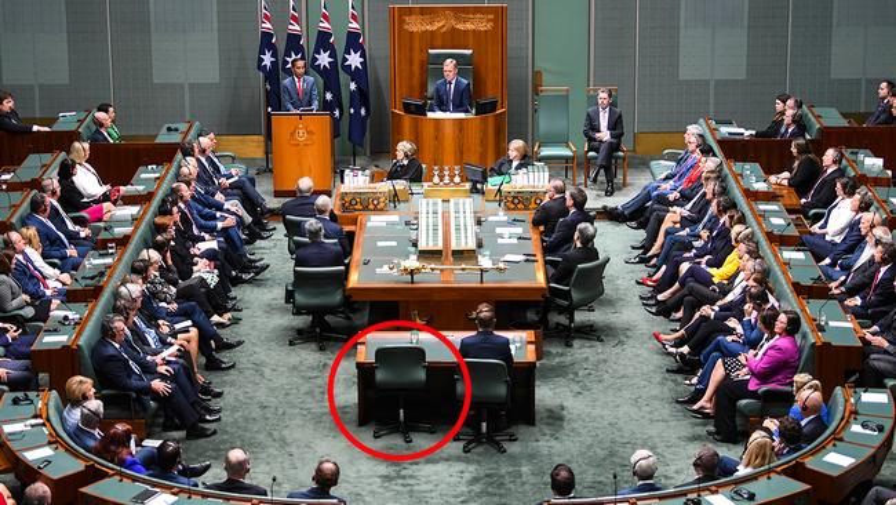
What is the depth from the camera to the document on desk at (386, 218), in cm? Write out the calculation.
Edges: (369, 218), (399, 218)
Actual size across the line of sight ≈ 30.7 cm
Apparent size = 399 − 369 = 30 px
Focal length ≈ 1620 px
Depth = focal length × actual size / apparent size = 1620 × 30.7 / 30 = 1657.8 cm
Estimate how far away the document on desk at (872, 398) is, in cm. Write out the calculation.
Edges: (860, 397), (888, 398)
Actual size across the line of sight ≈ 20.0 cm
Apparent size = √((888 − 860)² + (398 − 397)²) = 28 px
Depth = focal length × actual size / apparent size = 1620 × 20.0 / 28 = 1157.1 cm
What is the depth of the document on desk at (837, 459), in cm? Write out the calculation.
Edges: (825, 455), (852, 463)
Actual size across the line of sight ≈ 18.3 cm
Apparent size = √((852 − 825)² + (463 − 455)²) = 28 px
Depth = focal length × actual size / apparent size = 1620 × 18.3 / 28 = 1058.8 cm
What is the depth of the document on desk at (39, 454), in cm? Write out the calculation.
Edges: (24, 457), (54, 450)
Actual size across the line of sight ≈ 19.6 cm
Apparent size = √((54 − 24)² + (457 − 450)²) = 31 px
Depth = focal length × actual size / apparent size = 1620 × 19.6 / 31 = 1024.3 cm
